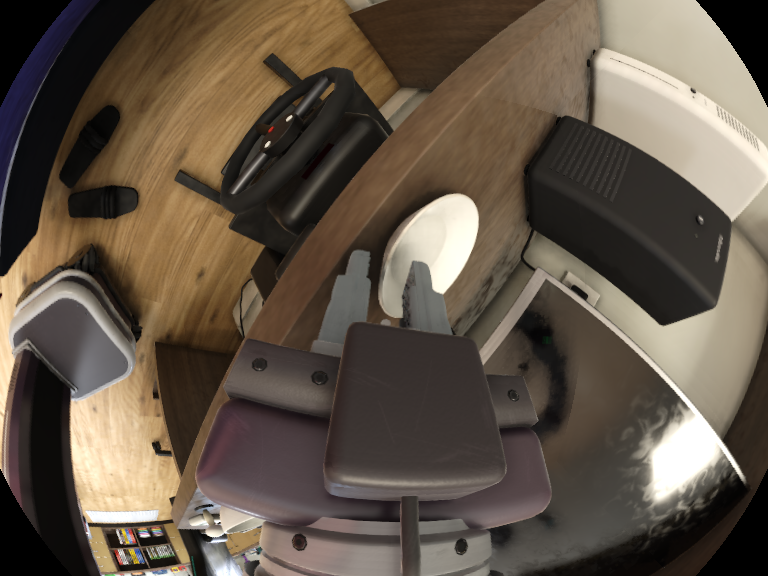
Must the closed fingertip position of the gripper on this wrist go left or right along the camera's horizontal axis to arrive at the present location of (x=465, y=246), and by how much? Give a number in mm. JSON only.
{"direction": "right", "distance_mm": 71}

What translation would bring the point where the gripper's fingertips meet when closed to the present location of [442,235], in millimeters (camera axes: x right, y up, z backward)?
(47, 36, -50)

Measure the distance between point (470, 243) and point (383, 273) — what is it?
103 millimetres

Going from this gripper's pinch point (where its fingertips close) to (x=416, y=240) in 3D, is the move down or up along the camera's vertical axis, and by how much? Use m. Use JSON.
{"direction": "up", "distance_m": 0.027}

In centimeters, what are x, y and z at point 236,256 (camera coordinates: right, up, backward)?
(-55.7, 11.9, -85.1)

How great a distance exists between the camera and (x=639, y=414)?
169mm

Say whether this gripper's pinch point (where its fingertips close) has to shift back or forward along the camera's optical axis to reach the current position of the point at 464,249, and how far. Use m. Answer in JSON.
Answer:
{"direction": "forward", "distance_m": 0.064}

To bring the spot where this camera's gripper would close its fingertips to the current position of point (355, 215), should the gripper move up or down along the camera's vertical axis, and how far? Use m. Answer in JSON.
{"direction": "up", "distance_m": 0.040}

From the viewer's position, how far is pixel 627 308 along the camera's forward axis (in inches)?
13.22

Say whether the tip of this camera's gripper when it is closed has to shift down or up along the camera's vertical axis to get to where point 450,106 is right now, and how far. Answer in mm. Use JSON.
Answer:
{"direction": "up", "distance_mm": 125}

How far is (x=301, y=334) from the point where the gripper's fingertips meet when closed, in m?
0.08

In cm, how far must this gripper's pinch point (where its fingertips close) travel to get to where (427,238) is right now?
5.9

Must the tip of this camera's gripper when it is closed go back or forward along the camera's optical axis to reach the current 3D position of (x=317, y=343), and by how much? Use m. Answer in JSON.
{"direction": "back", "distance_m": 0.073}

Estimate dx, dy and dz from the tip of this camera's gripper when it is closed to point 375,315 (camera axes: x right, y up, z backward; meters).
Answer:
(-0.009, -0.033, -0.071)

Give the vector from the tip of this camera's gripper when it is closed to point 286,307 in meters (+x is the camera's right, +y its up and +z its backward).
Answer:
(-0.072, -0.022, -0.017)

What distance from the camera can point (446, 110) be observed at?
0.15 m

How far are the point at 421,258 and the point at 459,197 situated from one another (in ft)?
0.21

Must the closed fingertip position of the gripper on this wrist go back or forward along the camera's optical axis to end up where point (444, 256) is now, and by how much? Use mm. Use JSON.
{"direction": "forward", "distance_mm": 67}

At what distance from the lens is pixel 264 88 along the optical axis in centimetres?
55.6
